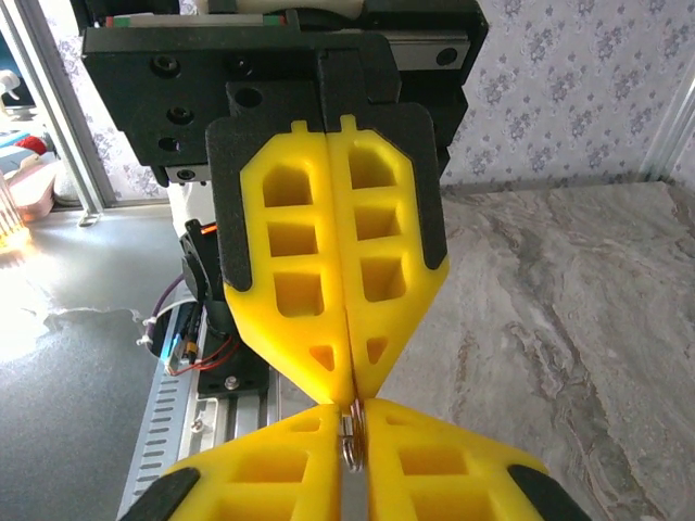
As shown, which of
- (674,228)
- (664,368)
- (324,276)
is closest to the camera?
(324,276)

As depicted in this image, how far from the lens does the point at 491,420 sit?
402mm

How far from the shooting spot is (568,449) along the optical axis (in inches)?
14.90

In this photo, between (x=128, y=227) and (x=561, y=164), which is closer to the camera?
(x=128, y=227)

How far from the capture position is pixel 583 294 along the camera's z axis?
53.8cm

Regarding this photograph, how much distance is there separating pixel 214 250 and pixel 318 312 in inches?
12.27

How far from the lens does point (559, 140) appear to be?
762 mm

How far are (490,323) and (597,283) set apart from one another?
0.574 feet

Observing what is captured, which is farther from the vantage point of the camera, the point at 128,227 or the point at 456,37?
the point at 128,227

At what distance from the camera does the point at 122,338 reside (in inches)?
19.03

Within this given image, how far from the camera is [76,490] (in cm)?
35.4

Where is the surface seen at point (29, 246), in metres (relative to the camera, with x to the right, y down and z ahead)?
(-0.471, -0.021, 0.620)

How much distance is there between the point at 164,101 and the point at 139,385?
408 millimetres

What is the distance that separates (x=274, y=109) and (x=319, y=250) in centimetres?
3.4

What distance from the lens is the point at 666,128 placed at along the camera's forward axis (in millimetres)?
768

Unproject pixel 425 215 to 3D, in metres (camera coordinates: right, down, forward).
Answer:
(0.017, -0.010, 0.096)

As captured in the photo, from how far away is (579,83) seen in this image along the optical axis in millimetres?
699
